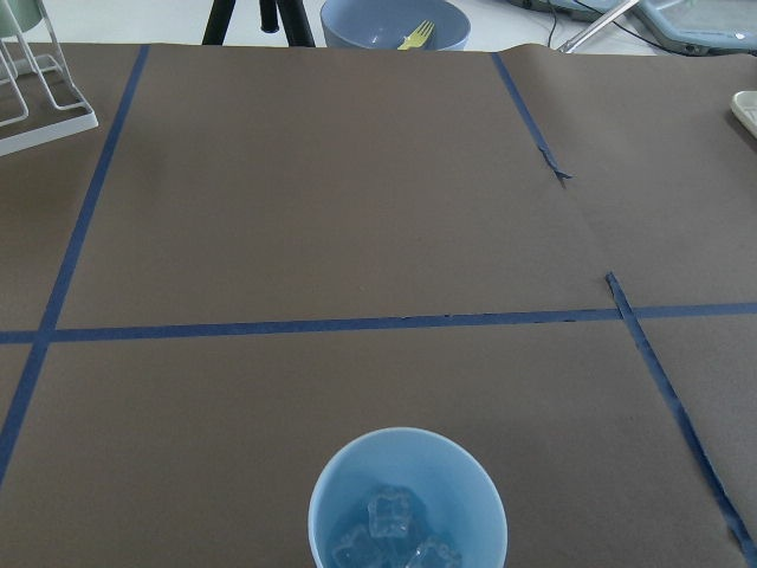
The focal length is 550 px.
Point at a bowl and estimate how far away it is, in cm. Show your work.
Location: (363, 24)
Edges: (323, 25), (470, 25)
Apparent span = 470 - 323 = 147 px
True span: about 19.2 cm
Depth = focal length * true span / apparent span = 550 * 19.2 / 147 = 71.8 cm
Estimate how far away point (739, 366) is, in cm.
37.9
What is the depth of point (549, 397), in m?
0.352
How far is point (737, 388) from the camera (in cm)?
36.7
